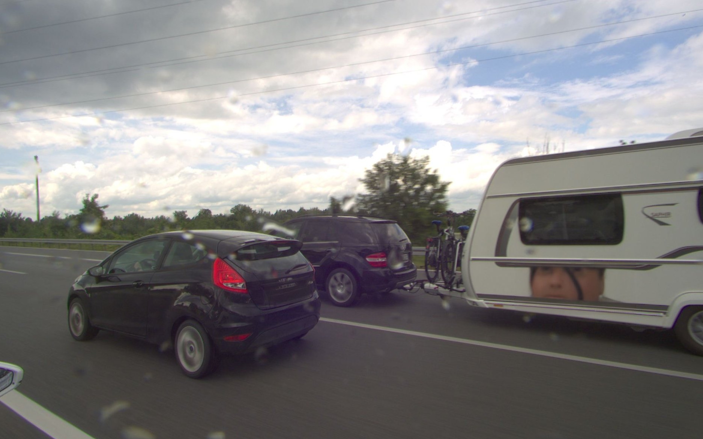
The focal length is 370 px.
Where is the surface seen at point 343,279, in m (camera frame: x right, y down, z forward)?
(-0.07, 0.51, 3.23)

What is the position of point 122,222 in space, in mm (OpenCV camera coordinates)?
(-28548, 319, 45753)

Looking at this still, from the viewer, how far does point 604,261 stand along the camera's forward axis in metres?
4.77

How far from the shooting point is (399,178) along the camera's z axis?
1929cm

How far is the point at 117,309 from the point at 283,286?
2.73 metres

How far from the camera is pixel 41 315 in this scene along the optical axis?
21.0 feet

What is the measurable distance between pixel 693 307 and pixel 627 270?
2.39ft

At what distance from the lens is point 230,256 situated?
3.56 meters

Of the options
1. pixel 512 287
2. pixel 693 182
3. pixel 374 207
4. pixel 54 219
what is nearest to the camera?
pixel 693 182

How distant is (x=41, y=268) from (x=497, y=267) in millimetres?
16609

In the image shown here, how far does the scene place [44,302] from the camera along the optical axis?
751cm

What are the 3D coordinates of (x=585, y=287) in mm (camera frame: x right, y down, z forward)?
(3077, 864, 4848)

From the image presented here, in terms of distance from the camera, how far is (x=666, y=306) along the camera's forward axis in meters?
4.42

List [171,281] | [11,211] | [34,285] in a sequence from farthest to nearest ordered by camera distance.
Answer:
[11,211] > [34,285] > [171,281]

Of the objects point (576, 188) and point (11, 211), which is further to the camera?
point (11, 211)

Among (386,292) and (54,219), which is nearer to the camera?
(386,292)

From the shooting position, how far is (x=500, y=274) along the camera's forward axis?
19.7ft

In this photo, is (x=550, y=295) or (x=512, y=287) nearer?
(x=550, y=295)

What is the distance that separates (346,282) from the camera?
331 cm

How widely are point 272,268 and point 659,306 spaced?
15.1ft

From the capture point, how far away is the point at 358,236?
7284mm

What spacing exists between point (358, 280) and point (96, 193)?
51072mm

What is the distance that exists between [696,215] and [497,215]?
2.68 meters
